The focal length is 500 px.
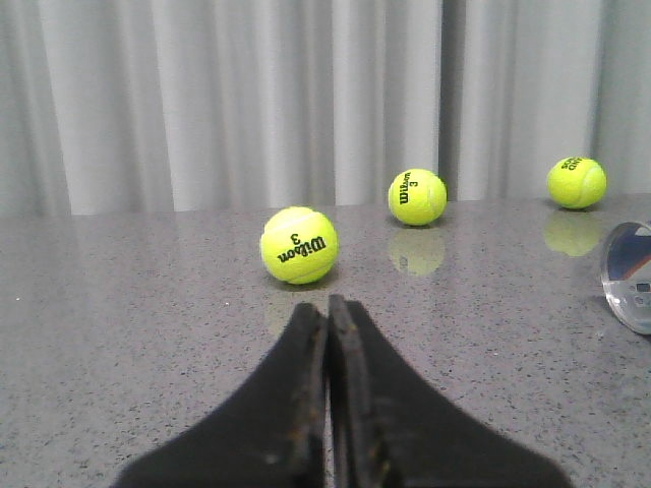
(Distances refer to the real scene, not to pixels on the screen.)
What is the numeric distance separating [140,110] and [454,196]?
0.463 meters

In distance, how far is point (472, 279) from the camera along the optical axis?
1.453 feet

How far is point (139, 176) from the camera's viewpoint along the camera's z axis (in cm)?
73.3

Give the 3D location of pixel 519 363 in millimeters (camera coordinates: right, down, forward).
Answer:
(120, 88, 312)

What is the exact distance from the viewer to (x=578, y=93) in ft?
2.235

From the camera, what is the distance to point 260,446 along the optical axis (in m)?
0.062

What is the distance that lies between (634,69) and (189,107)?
24.20 inches

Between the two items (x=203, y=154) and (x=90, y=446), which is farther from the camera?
(x=203, y=154)

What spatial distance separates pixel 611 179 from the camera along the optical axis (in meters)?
0.744

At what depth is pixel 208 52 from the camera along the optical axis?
26.85 inches

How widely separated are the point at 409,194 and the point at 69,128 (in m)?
0.461

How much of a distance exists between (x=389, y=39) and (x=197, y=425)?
682 mm

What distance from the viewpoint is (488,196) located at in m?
0.734

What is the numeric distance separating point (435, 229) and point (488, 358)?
285 mm

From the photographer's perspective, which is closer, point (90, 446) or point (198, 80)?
point (90, 446)

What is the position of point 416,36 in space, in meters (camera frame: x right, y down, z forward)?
(0.120, -0.247, 0.667)

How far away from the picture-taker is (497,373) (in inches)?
11.90

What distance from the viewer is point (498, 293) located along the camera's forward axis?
16.17 inches

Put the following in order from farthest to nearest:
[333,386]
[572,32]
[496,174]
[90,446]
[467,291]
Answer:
[496,174] → [572,32] → [467,291] → [90,446] → [333,386]

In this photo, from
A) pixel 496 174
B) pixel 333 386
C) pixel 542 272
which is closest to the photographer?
pixel 333 386

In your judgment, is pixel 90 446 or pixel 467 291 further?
pixel 467 291

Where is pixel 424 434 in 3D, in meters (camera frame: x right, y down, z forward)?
(0.013, 0.028, 0.066)

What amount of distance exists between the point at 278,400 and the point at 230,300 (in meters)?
0.352
